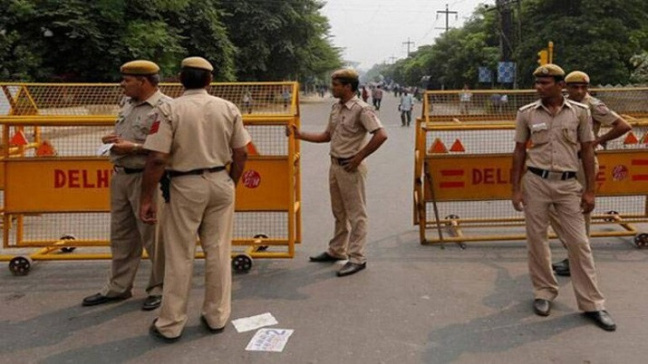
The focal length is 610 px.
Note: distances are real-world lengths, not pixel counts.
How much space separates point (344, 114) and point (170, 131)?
1.93m

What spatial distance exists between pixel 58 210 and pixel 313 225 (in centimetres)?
291

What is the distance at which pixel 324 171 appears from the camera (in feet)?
38.0

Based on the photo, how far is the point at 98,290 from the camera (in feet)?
17.0

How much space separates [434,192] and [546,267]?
6.49 ft

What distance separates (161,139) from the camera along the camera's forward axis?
3918 mm

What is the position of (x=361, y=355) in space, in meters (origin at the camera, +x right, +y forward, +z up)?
(0.23, 3.84, -1.09)

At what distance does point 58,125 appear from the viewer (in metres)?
5.57

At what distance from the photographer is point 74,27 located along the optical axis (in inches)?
867

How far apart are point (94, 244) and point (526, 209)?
388 centimetres

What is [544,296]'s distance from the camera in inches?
180

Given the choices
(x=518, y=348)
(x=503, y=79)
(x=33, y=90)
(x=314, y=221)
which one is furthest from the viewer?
(x=503, y=79)

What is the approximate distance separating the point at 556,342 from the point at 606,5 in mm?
33906

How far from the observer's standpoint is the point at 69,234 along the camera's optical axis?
22.0 ft

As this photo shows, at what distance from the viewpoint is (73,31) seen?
72.2 ft

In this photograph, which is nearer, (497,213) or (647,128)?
(647,128)

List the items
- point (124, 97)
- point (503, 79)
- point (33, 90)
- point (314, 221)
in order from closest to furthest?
point (124, 97) < point (33, 90) < point (314, 221) < point (503, 79)

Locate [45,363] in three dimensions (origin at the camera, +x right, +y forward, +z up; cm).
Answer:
(-171, 376, -112)

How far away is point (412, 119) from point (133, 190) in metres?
25.5

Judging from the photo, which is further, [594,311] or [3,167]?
[3,167]

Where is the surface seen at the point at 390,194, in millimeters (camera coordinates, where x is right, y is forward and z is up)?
(1004, 9297, -186)

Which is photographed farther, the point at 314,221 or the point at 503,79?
the point at 503,79

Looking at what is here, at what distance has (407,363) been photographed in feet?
12.3
